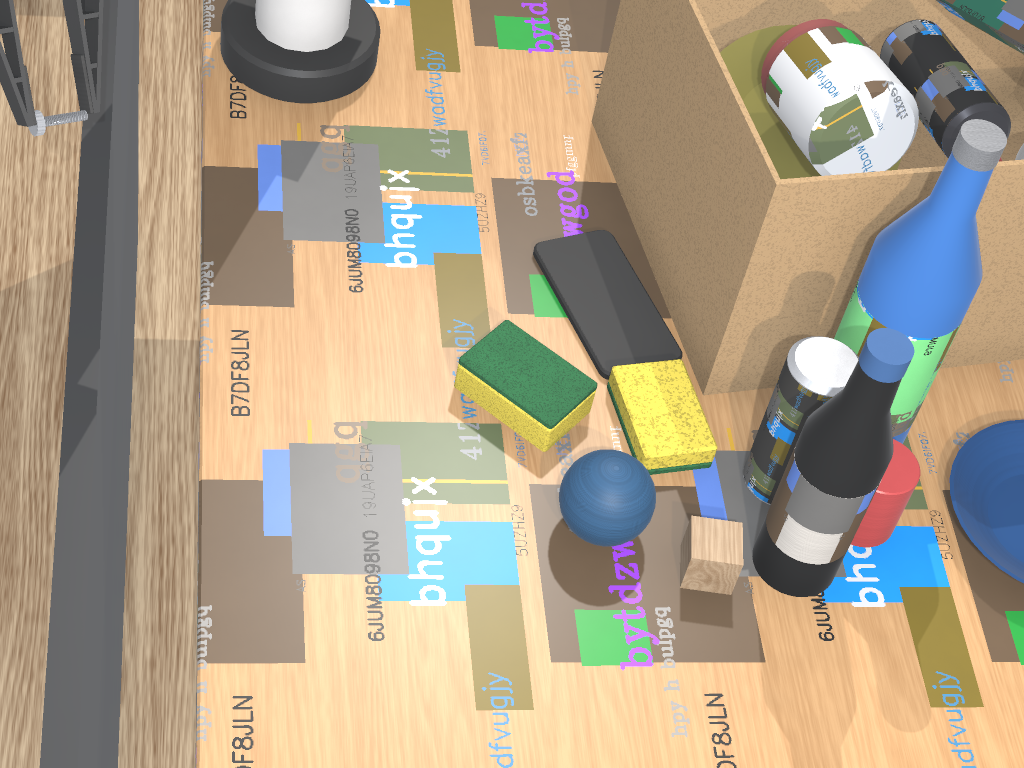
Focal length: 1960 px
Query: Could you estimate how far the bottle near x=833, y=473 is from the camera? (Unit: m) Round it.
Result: 1.3
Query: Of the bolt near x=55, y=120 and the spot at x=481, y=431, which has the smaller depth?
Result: bolt near x=55, y=120
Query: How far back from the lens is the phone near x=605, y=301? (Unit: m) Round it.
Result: 1.5
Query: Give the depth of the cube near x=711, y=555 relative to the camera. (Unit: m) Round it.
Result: 1.3
